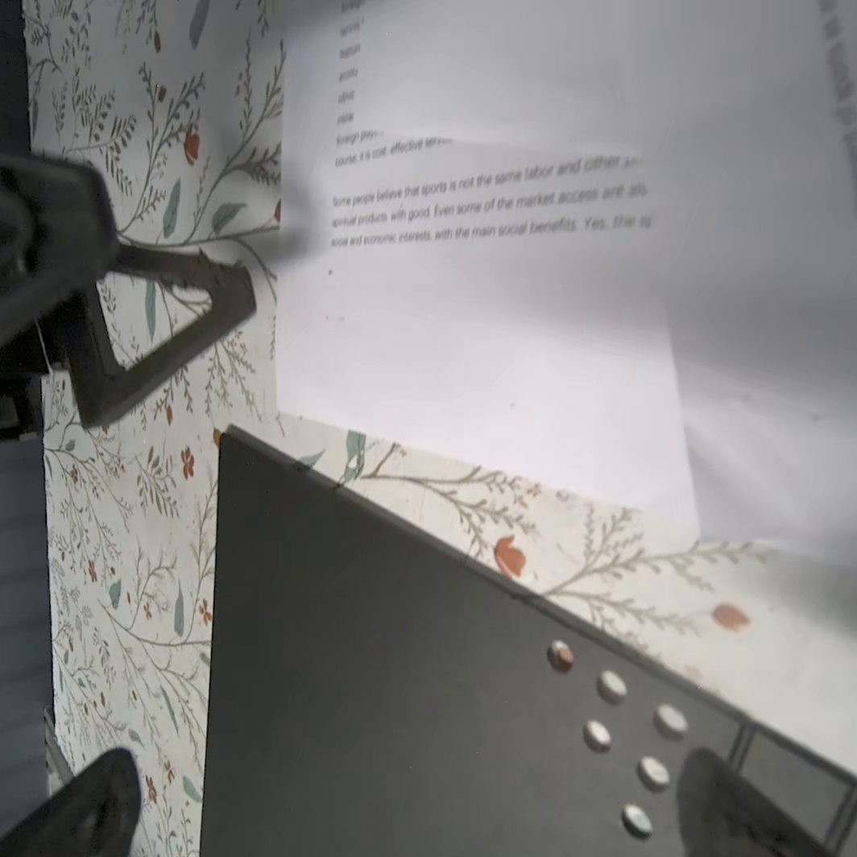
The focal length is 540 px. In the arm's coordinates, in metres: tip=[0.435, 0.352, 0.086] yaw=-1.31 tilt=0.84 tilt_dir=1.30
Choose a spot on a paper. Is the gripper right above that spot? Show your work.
Paper: pixel (473, 333)
Where the gripper would land: (587, 657)
Error right in the image ≈ -0.038 m
Error up in the image ≈ 0.084 m
Image right, in the arm's axes = (cos(yaw), sin(yaw)) = (cos(-1.31), sin(-1.31)) = (0.258, -0.966)
Image up, in the arm's axes = (-sin(yaw), cos(yaw)) = (0.966, 0.258)
Move = error right × image right + error up × image up = -0.038 × (0.258, -0.966) + 0.084 × (0.966, 0.258) = (0.071, 0.058) m
Goal = tip + move = (0.435, 0.352) + (0.071, 0.058) = (0.506, 0.410) m
Length of the move = √(0.071² + 0.058²) = 0.092 m
Lined up (within 0.02 m)? 0.092 ≥ 0.02, so no
